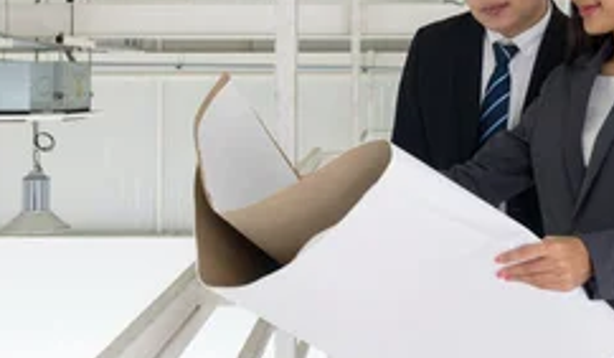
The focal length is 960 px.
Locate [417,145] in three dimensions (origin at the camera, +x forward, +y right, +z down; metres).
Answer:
(1.62, 0.19, -0.06)

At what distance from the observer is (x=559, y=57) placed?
4.80 feet

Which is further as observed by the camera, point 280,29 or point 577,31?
point 280,29

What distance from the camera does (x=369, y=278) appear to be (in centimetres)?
92

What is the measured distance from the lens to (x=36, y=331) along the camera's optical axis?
8.74 metres

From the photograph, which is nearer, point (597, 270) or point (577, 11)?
point (597, 270)

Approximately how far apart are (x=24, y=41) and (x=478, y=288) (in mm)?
6617

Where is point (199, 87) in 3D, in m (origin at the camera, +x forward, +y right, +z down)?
(13.07, -1.42, -1.22)

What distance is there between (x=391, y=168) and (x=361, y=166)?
7cm

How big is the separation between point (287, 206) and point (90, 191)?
12744mm

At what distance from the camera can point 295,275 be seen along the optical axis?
0.91m

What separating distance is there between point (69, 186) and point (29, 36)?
6890mm

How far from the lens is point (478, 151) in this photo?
1.48 metres

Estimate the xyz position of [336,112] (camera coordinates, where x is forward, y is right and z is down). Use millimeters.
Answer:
(12838, 401, -880)

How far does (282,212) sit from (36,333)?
815 cm

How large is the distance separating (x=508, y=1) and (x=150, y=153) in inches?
473

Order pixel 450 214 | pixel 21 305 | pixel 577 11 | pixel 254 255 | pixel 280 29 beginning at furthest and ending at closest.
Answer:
1. pixel 21 305
2. pixel 280 29
3. pixel 577 11
4. pixel 254 255
5. pixel 450 214

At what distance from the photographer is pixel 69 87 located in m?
5.57

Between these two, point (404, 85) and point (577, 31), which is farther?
point (404, 85)

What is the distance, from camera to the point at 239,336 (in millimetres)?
8792

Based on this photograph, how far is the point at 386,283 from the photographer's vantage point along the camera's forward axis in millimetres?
931

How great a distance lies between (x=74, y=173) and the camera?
13.3 metres

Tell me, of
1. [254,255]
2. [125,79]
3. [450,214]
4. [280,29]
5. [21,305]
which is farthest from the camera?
[125,79]
